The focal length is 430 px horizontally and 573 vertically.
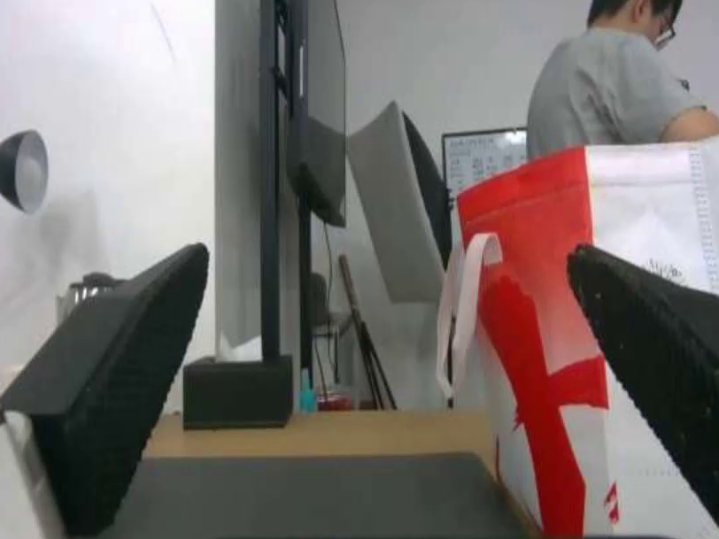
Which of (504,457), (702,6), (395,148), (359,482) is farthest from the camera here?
(702,6)

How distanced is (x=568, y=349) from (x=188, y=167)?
853mm

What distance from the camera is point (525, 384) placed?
42.4 centimetres

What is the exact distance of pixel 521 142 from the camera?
267.2 centimetres

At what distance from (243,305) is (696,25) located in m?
3.350

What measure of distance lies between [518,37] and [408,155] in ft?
5.709

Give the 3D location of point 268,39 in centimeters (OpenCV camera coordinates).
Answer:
(-23.1, -44.1, 108.0)

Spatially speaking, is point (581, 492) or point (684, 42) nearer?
point (581, 492)

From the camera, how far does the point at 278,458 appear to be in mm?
692

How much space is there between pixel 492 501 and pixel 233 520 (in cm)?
31.8

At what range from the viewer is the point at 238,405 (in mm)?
836

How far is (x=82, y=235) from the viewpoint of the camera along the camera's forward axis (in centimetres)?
98.3

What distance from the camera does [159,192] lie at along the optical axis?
973 millimetres

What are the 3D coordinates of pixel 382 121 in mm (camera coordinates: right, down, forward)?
(102, -472, 1820)

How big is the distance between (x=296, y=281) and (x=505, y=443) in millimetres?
1135

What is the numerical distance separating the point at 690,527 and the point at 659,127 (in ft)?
2.639

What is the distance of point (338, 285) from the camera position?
3127mm

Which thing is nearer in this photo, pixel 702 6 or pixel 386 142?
pixel 386 142

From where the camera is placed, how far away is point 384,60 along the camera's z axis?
3.172 m

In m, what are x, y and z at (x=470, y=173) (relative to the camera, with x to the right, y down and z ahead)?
(0.702, -0.454, 2.694)

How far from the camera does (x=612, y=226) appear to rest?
0.366 m

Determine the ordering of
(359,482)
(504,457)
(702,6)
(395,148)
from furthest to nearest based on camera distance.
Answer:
(702,6), (395,148), (359,482), (504,457)

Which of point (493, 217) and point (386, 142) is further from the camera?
point (386, 142)
